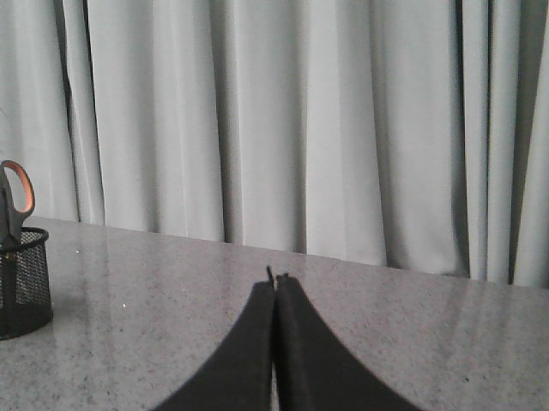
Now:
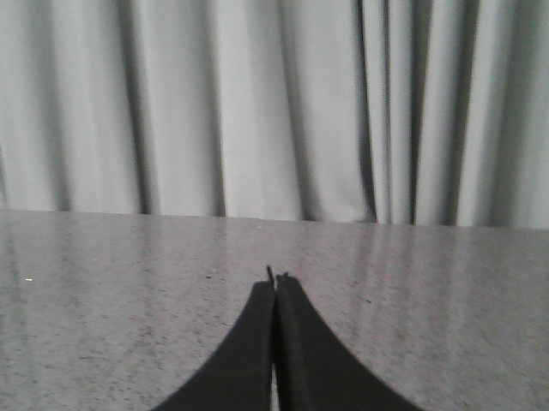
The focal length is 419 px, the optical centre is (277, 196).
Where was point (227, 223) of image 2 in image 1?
[308, 262]
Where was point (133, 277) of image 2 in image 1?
[219, 315]
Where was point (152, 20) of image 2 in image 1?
[252, 60]
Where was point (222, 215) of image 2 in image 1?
[303, 252]
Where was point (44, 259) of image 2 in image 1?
[138, 284]
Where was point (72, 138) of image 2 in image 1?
[168, 164]
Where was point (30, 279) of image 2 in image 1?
[126, 305]
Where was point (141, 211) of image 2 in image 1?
[225, 240]
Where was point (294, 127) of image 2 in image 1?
[384, 169]
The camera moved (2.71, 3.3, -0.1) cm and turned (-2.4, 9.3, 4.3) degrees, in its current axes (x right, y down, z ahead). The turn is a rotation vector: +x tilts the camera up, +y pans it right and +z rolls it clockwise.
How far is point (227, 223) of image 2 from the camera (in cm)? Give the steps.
Match in image 1: (308, 262)
Lens distortion: small
Corrected for the turn = (308, 262) rotated by (2.4, -9.3, -4.3) degrees = (244, 244)
Shift in y = 244 - 223 = 21 px
Pixels from centre = 244 - 196 = 48 px
Depth = (focal length * move down - pixels from centre * move ahead) / shift = (419 * 3.3 - 48 * (-0.1)) / 21 = (1382.7 - (-4.8)) / 21 = 1387.5 / 21 = 66.1 cm
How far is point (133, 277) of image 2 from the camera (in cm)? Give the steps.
Match in image 1: (219, 315)
Lens distortion: small
Corrected for the turn = (219, 315) rotated by (2.4, -9.3, -4.3) degrees = (157, 307)
Shift in y = 307 - 277 = 30 px
Pixels from centre = 307 - 196 = 111 px
Depth = (focal length * move down - pixels from centre * move ahead) / shift = (419 * 3.3 - 111 * (-0.1)) / 30 = (1382.7 - (-11.1)) / 30 = 1393.8 / 30 = 46.5 cm
